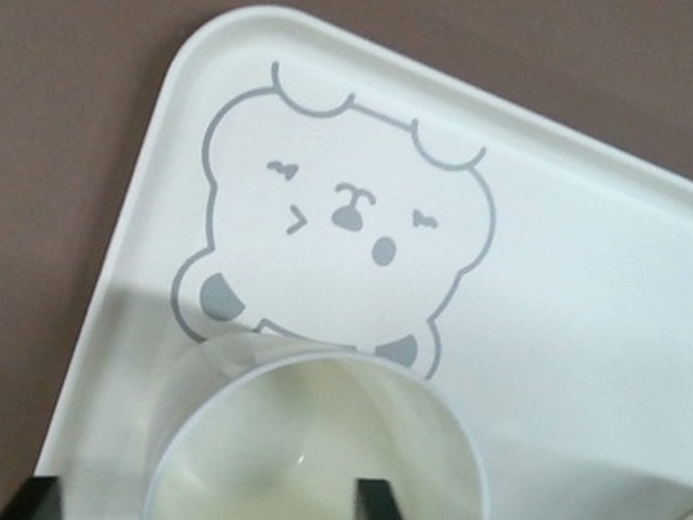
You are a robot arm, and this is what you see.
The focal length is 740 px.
Find the distance between the surface at <306, 384> and the camera. (Unit: cm) Format: JSON
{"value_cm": 22.9}
Find the depth of the surface at <289, 348>. (Unit: cm) Format: JSON
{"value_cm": 18.0}
quick check: the surface at <424, 498> or the surface at <488, 202> closer to cam? Format: JSON
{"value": "surface at <424, 498>"}
How far does the camera sit from the surface at <580, 264>, in cm? Format: JSON
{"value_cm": 26.9}
How far is the surface at <574, 164> from where the picture was taken, in cm? Format: JSON
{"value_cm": 26.2}
